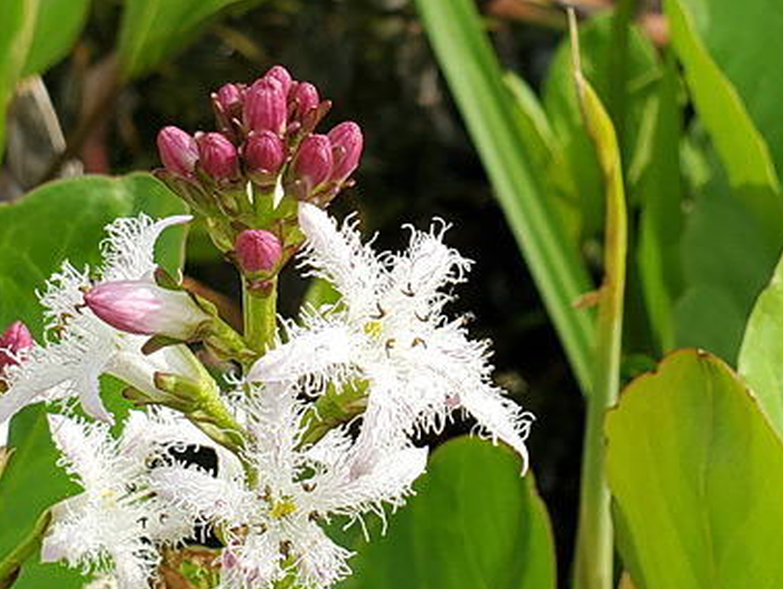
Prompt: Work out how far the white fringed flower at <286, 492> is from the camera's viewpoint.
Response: 28 cm

